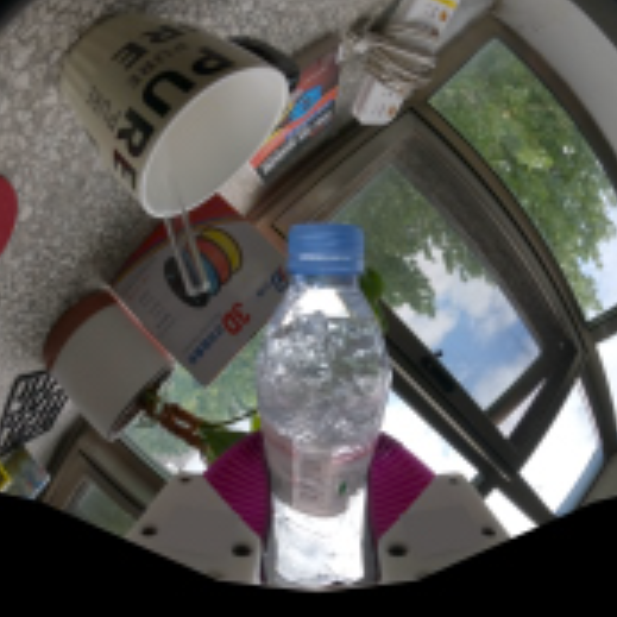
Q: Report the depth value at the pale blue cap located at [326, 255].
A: ~10.5 cm
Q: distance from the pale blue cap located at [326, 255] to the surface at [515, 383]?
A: ~102.1 cm
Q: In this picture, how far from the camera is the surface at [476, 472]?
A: ~84.6 cm
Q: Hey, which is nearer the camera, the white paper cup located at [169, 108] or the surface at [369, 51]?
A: the white paper cup located at [169, 108]
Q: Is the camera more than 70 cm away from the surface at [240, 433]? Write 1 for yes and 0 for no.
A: 0
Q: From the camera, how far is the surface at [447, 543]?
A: ~6.0 cm
